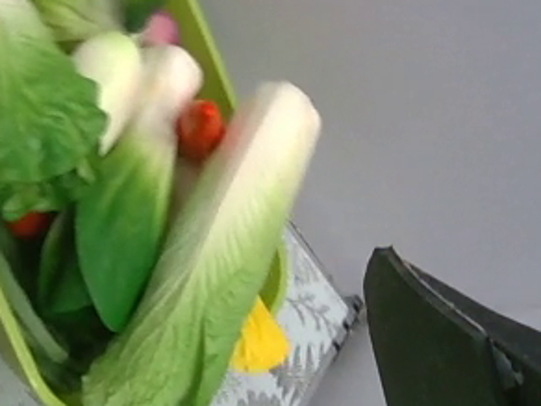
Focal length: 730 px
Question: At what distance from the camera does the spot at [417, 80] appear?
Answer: 63.6 centimeters

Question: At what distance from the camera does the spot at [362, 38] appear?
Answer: 62.9 centimeters

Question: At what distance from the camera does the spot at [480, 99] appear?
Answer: 62.3 centimeters

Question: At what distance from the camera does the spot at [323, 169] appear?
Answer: 75.3 centimeters

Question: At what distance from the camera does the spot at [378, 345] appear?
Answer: 14.8 centimeters

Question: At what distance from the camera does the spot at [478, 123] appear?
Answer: 63.9 centimeters

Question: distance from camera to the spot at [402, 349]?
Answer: 13.2 centimeters

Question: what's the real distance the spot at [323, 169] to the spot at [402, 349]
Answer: 62.4 centimeters

